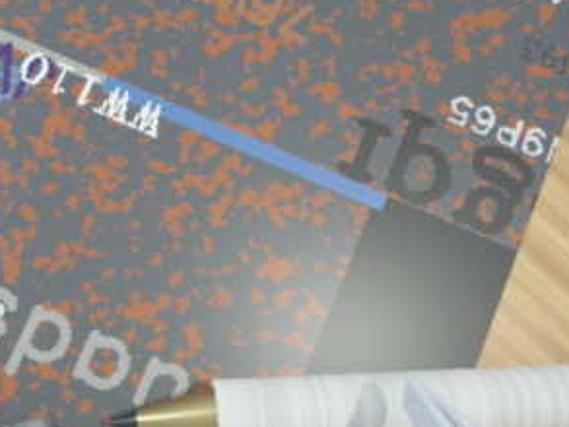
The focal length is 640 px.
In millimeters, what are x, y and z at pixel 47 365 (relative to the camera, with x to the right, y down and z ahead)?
(-55, 36, 141)

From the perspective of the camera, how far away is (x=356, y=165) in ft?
0.556

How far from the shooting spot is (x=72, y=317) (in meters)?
0.145

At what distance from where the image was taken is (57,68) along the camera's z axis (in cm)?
15.9

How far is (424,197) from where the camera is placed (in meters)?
0.171

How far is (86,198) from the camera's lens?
0.153 meters

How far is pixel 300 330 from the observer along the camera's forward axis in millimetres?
156

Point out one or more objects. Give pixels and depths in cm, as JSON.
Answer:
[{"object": "marker", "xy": [385, 426], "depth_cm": 13.8}]

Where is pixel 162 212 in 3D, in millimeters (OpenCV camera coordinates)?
(-30, 0, 156)

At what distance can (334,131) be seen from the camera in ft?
0.560

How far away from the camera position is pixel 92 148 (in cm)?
15.6
